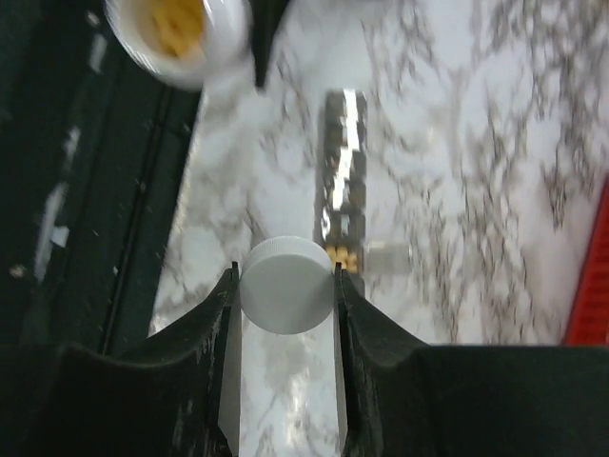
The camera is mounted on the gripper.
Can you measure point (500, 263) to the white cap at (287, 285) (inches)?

It comes to 12.0 in.

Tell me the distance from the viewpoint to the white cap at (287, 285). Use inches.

Looks like 5.6 in.

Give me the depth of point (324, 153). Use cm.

The camera is 36.1 cm from point (324, 153).

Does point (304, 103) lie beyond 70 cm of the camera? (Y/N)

N

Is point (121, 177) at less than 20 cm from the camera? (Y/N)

N

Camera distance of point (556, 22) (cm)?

It's roughly 42.9 cm from the lens.

